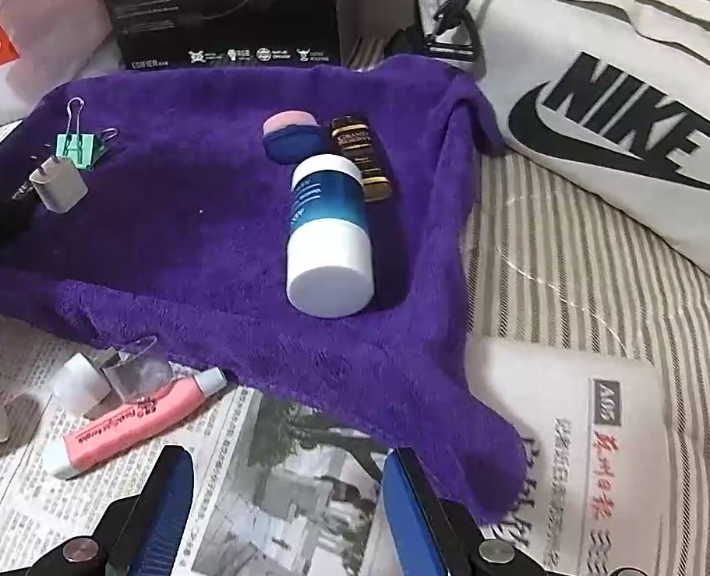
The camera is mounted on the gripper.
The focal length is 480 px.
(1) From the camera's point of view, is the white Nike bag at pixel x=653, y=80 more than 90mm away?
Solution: Yep
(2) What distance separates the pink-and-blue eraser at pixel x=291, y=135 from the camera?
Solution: The camera sees the pink-and-blue eraser at pixel x=291, y=135 at a depth of 275mm.
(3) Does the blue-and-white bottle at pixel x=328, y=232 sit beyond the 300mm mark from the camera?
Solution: Nope
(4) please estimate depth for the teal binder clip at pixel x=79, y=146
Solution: The picture puts the teal binder clip at pixel x=79, y=146 at a depth of 295mm.
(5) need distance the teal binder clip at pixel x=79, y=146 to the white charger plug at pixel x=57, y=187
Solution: The teal binder clip at pixel x=79, y=146 and the white charger plug at pixel x=57, y=187 are 55mm apart.
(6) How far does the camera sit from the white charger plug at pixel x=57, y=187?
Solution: In this image, the depth of the white charger plug at pixel x=57, y=187 is roughly 257mm.
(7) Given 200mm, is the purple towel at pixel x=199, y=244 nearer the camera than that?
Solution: Nope
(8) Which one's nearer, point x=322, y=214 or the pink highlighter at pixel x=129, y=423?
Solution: Comparing how far point x=322, y=214 and the pink highlighter at pixel x=129, y=423 are from the camera, the nearer is the pink highlighter at pixel x=129, y=423.
